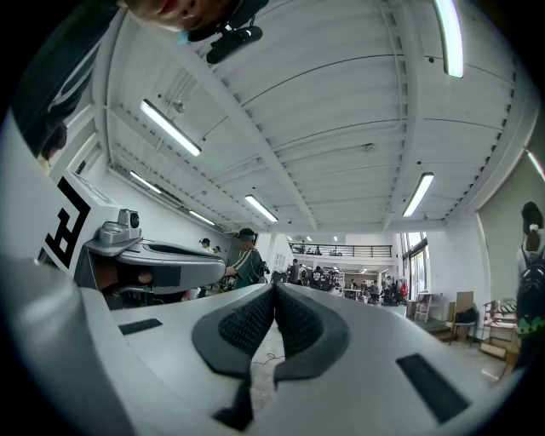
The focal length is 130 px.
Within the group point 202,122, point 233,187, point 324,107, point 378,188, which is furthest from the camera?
point 233,187

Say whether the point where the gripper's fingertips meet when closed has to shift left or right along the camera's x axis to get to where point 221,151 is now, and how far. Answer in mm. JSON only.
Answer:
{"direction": "left", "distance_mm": 979}

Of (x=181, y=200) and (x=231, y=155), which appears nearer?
(x=231, y=155)

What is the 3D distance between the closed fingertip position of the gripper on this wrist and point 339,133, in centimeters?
199.6

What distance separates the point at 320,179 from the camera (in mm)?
2308

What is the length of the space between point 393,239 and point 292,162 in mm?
5250

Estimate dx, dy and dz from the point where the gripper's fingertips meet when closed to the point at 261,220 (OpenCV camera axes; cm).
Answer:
(-47.4, -0.2, 460.9)

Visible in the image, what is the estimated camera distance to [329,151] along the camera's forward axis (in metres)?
1.74

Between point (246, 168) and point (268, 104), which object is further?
point (246, 168)

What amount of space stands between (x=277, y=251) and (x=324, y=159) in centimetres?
375.7

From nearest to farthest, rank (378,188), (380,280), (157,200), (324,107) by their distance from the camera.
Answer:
(324,107) < (378,188) < (157,200) < (380,280)

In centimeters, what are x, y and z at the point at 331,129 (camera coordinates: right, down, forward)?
(75.1, -119.0, 142.8)

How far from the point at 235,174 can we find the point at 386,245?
597.3 cm

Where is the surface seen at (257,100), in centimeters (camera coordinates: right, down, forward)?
(-21.9, -148.8, 128.7)

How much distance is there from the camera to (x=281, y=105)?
1.30m

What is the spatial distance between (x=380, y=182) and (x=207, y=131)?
3181 millimetres

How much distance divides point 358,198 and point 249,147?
8.004 feet

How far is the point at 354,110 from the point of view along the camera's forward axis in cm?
111.8

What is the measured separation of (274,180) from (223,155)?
45.06 inches

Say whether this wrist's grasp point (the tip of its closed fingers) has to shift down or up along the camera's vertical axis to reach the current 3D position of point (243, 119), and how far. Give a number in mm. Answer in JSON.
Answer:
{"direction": "up", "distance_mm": 1381}

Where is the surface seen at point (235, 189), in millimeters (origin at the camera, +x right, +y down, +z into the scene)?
(-1024, -761, 3225)

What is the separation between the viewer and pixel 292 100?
121.8 centimetres

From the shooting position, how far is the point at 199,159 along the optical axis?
2.41 meters

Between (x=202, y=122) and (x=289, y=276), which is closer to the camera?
(x=202, y=122)

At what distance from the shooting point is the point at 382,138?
1.27 meters

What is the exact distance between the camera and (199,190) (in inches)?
142.27

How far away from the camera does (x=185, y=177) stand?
10.257ft
